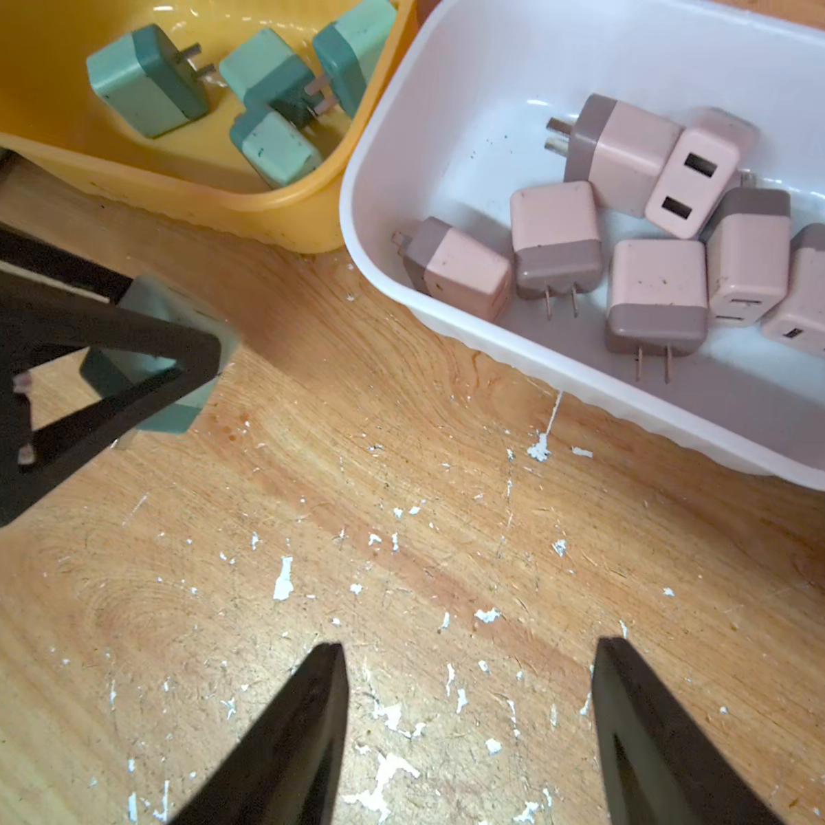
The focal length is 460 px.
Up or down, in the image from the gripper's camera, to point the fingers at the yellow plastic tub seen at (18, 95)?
The answer is up.
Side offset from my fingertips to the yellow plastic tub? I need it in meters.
I'd say 0.269 metres to the left.
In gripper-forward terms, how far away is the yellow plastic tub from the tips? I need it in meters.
That'd be 0.254 metres.
